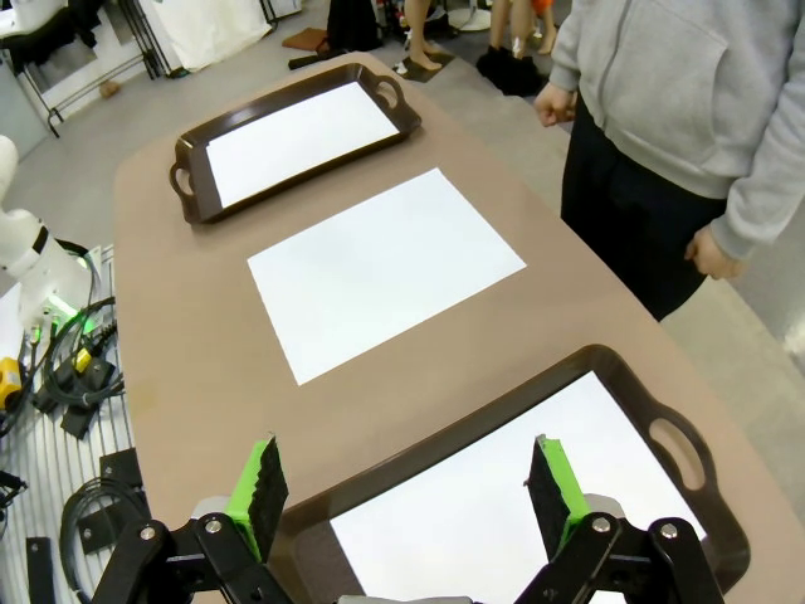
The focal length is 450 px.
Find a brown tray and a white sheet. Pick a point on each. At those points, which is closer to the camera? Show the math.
Brown tray: at (203, 206), depth ~ 64.7 cm
White sheet: at (398, 258), depth ~ 54.8 cm
Compare the depths: 54.8 < 64.7
Answer: white sheet
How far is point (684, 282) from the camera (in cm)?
70.7
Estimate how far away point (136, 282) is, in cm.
59.1
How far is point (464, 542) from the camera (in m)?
0.367
